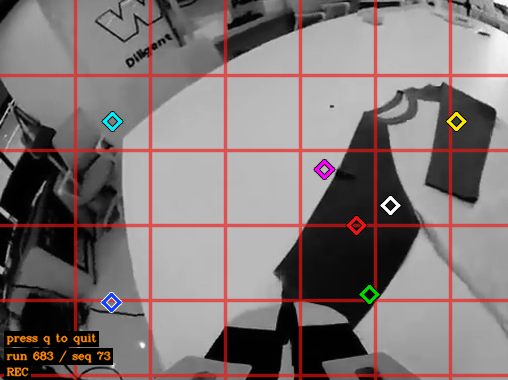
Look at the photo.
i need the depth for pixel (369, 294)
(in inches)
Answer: About 7.8 inches
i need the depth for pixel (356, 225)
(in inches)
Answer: About 9.7 inches
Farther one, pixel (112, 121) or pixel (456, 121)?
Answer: Pixel (112, 121)
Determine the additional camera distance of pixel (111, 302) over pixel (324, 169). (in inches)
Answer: About 38.0 inches
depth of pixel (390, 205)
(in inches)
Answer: About 9.5 inches
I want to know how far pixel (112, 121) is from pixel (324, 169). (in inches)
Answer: About 91.4 inches
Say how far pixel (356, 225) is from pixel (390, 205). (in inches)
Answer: About 2.1 inches
